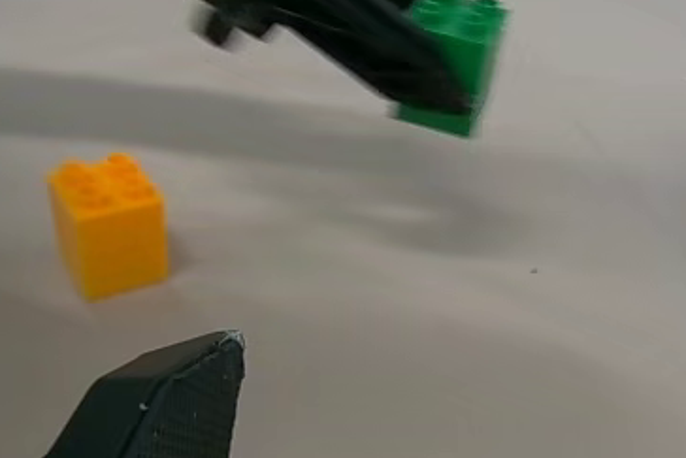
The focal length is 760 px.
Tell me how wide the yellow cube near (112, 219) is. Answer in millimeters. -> 40 mm.
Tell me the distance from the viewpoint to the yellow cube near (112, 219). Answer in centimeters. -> 25.5 cm.
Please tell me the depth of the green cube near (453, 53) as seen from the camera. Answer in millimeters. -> 270 mm.
